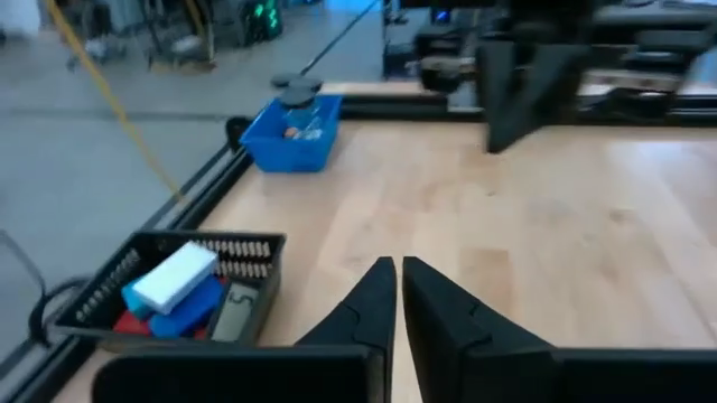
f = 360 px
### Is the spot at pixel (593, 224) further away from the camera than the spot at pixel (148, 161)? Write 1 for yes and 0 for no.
0

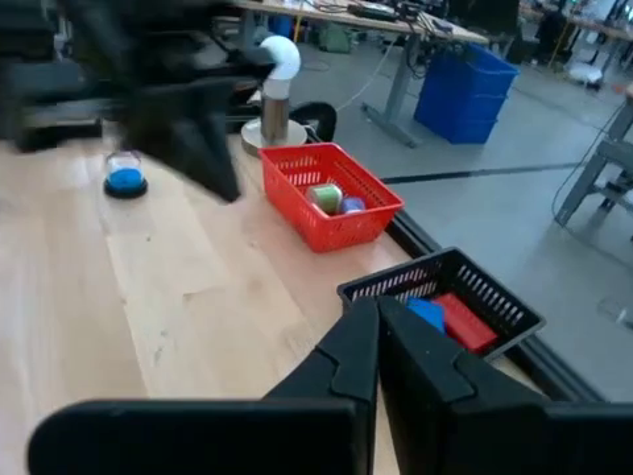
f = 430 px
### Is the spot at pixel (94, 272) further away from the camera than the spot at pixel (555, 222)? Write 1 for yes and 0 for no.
0

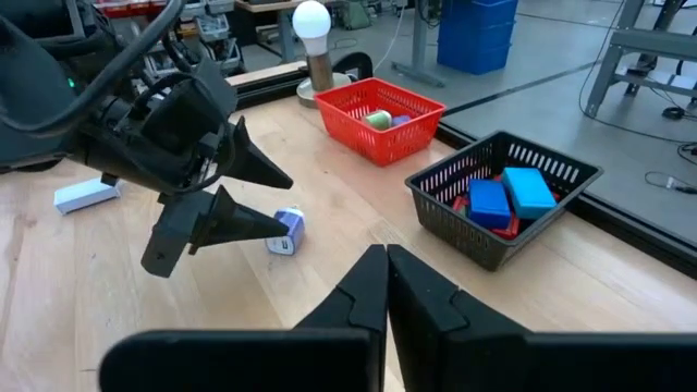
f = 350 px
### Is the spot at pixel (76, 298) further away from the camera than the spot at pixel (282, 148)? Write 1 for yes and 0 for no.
0

